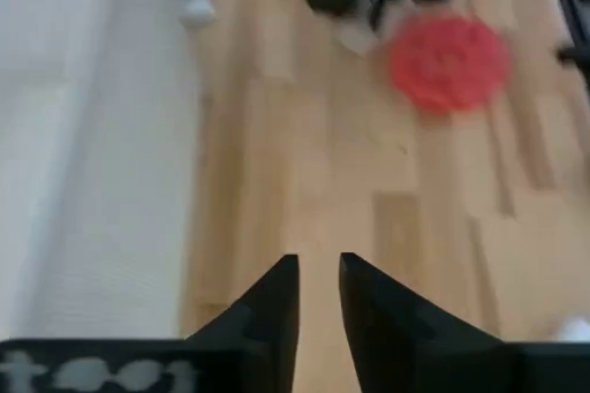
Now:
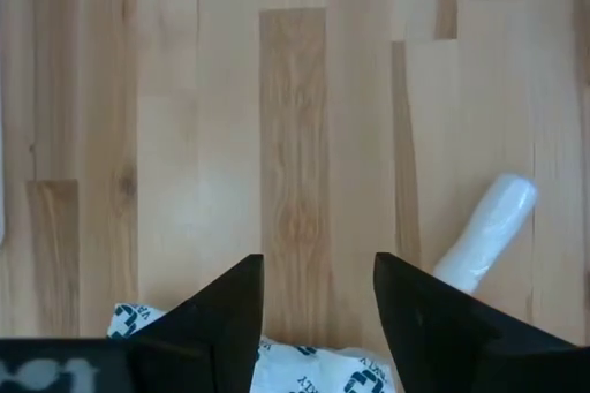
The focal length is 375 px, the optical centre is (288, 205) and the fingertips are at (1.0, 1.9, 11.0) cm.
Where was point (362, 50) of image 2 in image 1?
[448, 224]
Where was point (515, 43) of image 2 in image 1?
[559, 222]
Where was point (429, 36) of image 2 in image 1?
[496, 216]
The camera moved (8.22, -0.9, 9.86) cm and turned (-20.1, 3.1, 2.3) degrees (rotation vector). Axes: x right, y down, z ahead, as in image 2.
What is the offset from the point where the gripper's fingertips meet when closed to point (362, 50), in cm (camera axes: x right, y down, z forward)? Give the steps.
In image 1: (448, 224)
Lens distortion: small
Without the rotation = (448, 224) rotated by (20.1, -3.1, -2.3) degrees = (429, 84)
Shift in x = 429 − 362 = 67 px
Pixels from centre = 429 − 288 = 141 px
Depth = (focal length × move right − pixels from centre × move ahead) / shift = (375 × 8.22 − 141 × 9.86) / 67 = (3082.5 − 1390.26) / 67 = 1692.24 / 67 = 25.3 cm
Right of the camera = (x − centre x) × depth / focal length = (362 − 288) × 25.3 / 375 = 5.0 cm
Down from the camera = (y − centre y) × depth / focal length = (50 − 205) × 25.3 / 375 = -10.5 cm
Offset = (right, down, depth) − fingertips = (5.0, -10.5, 25.3) − (1.0, 1.9, 11.0) = (4.0, -12.4, 14.3) cm
Would the fingertips close on that exact spot? no
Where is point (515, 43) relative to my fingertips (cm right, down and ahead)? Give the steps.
In image 1: (559, 222)
Lens distortion: small, but the shift is too small to rely on once the turn is undone
Depth ≈ 24.7 cm
Right of the camera ≈ 15.2 cm
Down from the camera ≈ -10.9 cm
Offset = (right, down, depth) − fingertips = (15.2, -10.9, 24.7) − (1.0, 1.9, 11.0) = (14.2, -12.8, 13.7) cm
Would the fingertips close on that exact spot? no
